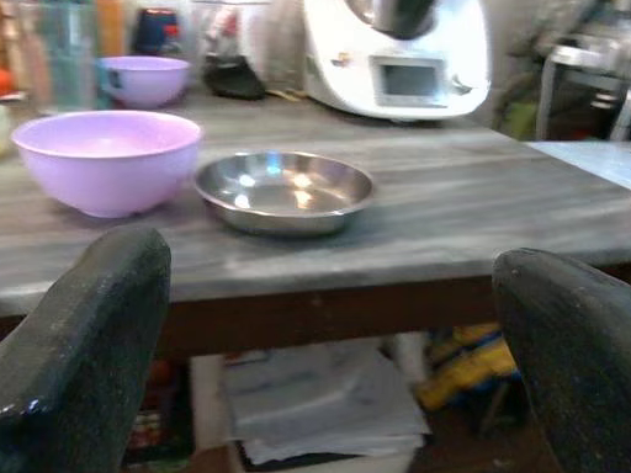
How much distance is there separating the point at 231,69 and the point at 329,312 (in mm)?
598

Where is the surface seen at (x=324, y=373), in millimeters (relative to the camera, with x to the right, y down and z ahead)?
(17, 250, 920)

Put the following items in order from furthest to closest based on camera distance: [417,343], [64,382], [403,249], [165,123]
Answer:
[417,343]
[165,123]
[403,249]
[64,382]

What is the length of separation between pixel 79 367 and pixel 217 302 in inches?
11.38

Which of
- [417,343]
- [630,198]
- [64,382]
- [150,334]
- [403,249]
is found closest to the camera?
[64,382]

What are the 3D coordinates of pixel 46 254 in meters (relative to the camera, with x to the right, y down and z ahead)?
(-0.189, 0.013, 0.345)

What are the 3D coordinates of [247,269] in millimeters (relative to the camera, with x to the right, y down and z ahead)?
(-48, 23, 349)

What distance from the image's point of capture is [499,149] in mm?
690

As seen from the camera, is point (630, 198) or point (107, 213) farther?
point (630, 198)

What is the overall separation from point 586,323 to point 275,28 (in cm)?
93.3

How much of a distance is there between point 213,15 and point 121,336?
0.895m

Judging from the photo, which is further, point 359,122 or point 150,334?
point 359,122

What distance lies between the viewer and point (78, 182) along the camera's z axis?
1.170 feet

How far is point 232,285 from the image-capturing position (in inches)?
13.39

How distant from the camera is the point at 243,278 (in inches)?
13.41

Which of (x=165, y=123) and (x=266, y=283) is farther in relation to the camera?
(x=165, y=123)

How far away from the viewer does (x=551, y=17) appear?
3.031 ft

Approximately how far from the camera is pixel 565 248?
41.6 cm

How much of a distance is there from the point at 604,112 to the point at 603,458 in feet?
3.061

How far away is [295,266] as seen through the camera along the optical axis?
14.08 inches

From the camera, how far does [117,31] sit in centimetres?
79.9

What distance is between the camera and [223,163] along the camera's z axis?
0.448 metres

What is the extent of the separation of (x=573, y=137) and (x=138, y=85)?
75.8 centimetres
